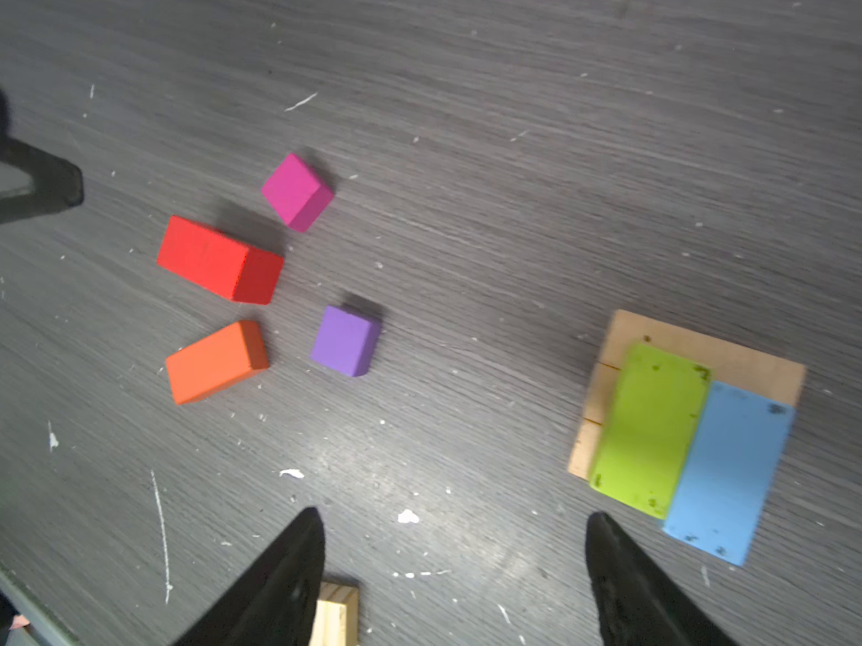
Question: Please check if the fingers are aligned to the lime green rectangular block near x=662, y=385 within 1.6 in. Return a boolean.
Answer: false

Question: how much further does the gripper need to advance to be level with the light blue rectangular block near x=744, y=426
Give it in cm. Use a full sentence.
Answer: The remaining forward travel before the fingers are even with the light blue rectangular block near x=744, y=426 is 4 cm.

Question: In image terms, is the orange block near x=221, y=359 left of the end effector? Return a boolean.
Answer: true

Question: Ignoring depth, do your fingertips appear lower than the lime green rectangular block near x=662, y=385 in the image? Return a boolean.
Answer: True.

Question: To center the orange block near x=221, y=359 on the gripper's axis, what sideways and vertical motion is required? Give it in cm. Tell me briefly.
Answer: Move 14 cm to the left and 3 cm down.

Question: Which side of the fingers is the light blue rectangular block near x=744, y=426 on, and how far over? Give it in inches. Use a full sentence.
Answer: The sideways correction needed to align the end effector with the light blue rectangular block near x=744, y=426 is 4 in to the right.

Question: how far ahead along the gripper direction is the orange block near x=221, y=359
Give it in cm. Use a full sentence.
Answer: In the gripper's forward direction, the gap from the tips to the orange block near x=221, y=359 measures 13 cm.

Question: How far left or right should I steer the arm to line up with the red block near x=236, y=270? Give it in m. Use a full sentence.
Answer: For the fingers to line up with the red block near x=236, y=270, the hand should shift 0.12 m to the left.

